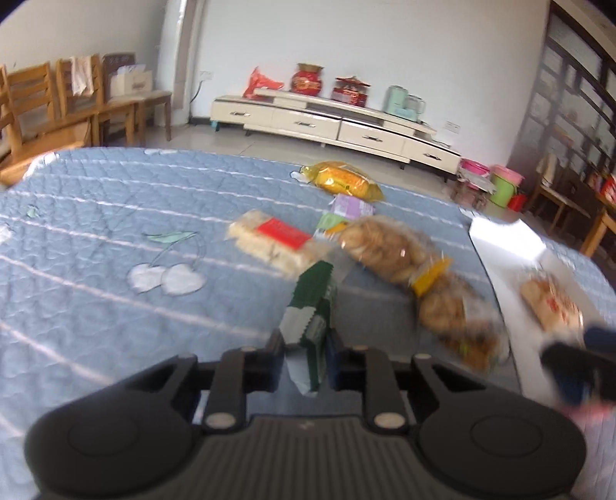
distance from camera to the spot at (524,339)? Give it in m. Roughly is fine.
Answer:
0.22 m
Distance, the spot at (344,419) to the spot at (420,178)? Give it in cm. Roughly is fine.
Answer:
250 cm
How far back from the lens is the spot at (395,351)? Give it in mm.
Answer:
194 mm
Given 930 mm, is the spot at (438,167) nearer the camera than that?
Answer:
Nope
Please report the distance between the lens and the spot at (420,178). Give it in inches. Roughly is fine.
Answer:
87 in
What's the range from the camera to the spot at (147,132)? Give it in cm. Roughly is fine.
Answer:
197 cm
